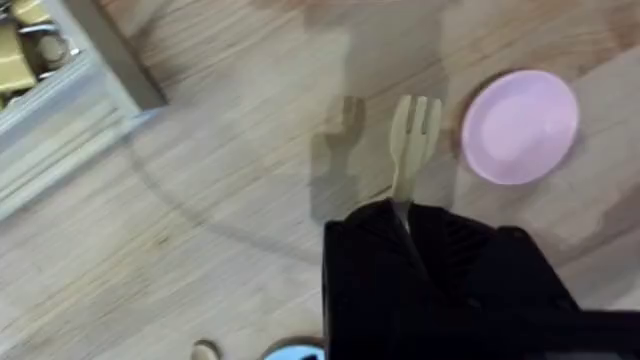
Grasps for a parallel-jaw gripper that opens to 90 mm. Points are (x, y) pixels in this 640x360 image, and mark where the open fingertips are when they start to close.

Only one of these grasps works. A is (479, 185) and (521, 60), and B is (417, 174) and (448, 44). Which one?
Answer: A

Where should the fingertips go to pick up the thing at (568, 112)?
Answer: [[487, 186], [539, 63]]

